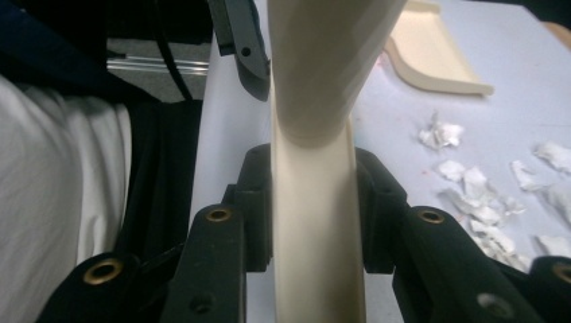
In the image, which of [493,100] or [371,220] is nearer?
[371,220]

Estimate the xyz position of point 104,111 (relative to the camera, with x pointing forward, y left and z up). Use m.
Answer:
(0.279, 0.173, 0.048)

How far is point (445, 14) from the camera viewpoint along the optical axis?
1.405ft

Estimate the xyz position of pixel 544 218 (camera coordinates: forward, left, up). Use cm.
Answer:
(23.0, -20.6, -4.6)

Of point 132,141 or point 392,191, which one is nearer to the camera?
point 392,191

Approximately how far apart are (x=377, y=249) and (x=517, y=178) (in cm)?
24.7

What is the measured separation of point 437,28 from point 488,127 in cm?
18.1

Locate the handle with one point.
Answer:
[317, 202]

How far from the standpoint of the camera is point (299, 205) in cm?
8.7

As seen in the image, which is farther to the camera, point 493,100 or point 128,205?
point 493,100

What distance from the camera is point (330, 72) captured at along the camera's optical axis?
68mm

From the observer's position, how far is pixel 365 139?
25.3cm

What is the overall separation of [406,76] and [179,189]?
252 mm

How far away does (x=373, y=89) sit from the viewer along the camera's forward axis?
29.6 cm

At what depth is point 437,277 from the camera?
0.055 meters

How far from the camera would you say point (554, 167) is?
267mm

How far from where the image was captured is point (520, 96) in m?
0.329

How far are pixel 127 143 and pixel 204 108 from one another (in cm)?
8.6
